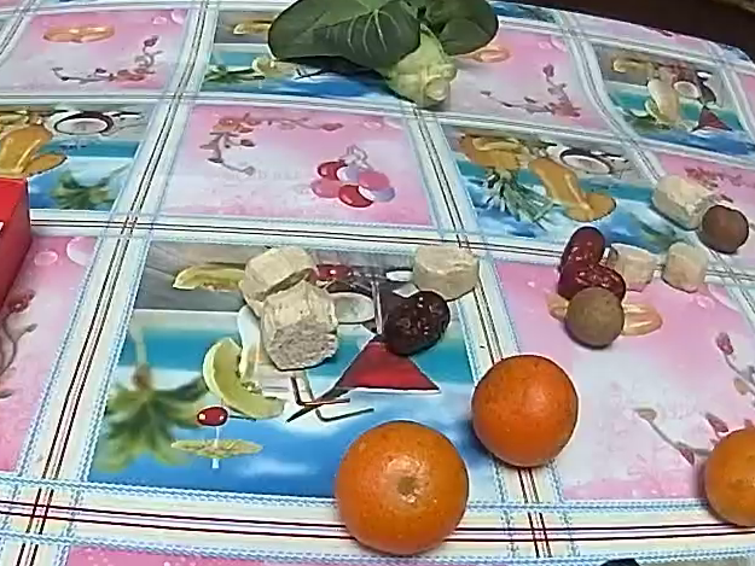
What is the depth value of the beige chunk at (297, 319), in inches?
Looks like 9.3 inches.
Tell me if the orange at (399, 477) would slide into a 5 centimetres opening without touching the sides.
yes
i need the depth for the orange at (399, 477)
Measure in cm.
That's 18.1 centimetres.
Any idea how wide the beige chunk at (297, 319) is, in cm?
My estimate is 2.4 centimetres.
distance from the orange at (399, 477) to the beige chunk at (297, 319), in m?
Around 0.073 metres.
